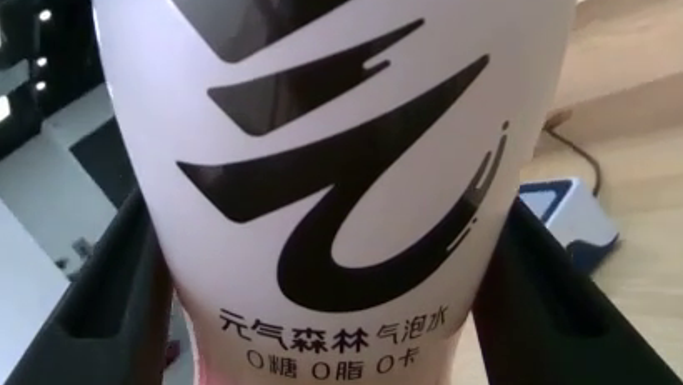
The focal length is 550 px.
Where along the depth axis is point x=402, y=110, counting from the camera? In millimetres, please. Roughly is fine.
around 66 mm

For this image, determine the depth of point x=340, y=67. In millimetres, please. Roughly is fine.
around 62 mm

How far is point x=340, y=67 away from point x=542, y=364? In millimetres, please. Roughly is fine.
around 51 mm

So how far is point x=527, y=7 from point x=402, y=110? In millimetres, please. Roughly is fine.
around 18 mm

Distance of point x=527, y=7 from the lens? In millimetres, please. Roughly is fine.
around 65 mm

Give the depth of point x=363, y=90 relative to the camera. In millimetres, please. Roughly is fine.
around 64 mm

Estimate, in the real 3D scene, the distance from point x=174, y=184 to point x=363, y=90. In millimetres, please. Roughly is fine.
around 29 mm

